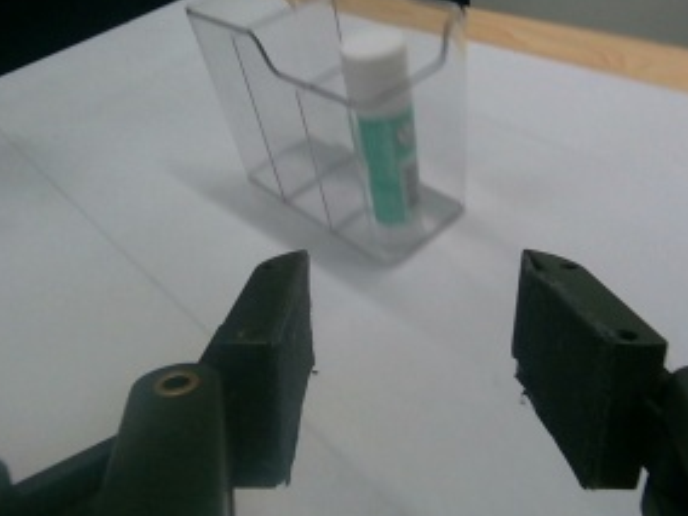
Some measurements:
[request] Is it more than 20 cm from the camera to the surface at column 151, row 93?
[reply] Yes.
[request] Quick one: depth of the surface at column 393, row 47? A rough figure will do.
[reply] 22 cm.
[request] Work out whether the surface at column 163, row 83 or the surface at column 517, row 168 is the more distant one.
[reply] The surface at column 163, row 83.
[request] Let me know the depth of the surface at column 78, row 367. A rough figure will do.
[reply] 24 cm.
[request] Which is closest to the camera between the surface at column 626, row 369 and the surface at column 207, row 180?
[reply] The surface at column 626, row 369.
